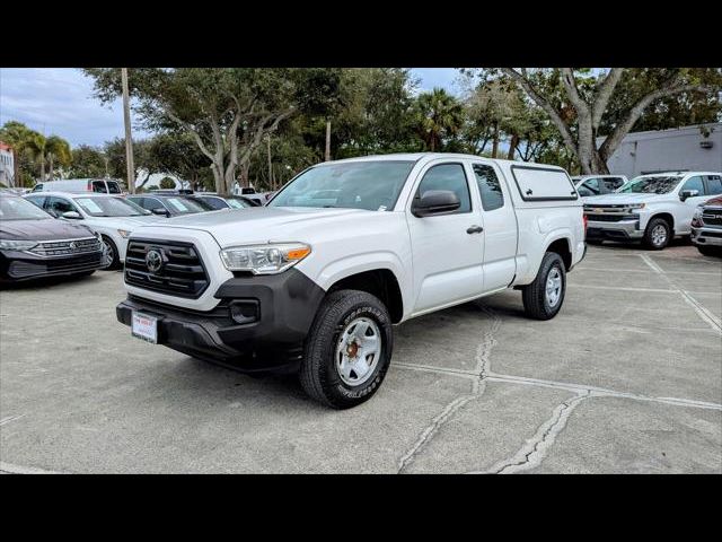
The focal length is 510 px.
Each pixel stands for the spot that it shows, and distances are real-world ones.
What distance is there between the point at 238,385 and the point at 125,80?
16571mm

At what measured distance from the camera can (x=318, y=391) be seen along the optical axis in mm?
3379

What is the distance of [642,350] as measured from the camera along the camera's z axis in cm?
495

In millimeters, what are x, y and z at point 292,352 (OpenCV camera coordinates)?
(-440, 527, 3262)

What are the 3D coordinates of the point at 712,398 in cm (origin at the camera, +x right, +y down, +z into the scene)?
(266, 96, 383)

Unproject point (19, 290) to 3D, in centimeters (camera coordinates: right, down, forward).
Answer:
(-534, 31, 791)

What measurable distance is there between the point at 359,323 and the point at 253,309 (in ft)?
2.71

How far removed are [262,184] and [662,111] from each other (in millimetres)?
44639

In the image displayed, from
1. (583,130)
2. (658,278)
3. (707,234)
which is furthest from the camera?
(583,130)

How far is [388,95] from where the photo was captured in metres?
34.1

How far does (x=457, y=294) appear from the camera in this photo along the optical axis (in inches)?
183

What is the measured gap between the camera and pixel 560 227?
20.1 ft

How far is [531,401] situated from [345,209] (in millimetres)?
2034

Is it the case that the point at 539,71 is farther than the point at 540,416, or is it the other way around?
the point at 539,71

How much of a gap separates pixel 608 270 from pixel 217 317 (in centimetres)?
894

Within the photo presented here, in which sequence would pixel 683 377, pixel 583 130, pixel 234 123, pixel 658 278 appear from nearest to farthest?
pixel 683 377
pixel 658 278
pixel 583 130
pixel 234 123

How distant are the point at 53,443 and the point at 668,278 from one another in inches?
376

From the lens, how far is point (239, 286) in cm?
313

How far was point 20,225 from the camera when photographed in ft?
26.5

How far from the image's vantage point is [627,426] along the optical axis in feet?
10.9

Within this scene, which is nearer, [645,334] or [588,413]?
[588,413]

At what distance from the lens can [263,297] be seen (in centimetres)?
310

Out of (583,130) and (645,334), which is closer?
(645,334)
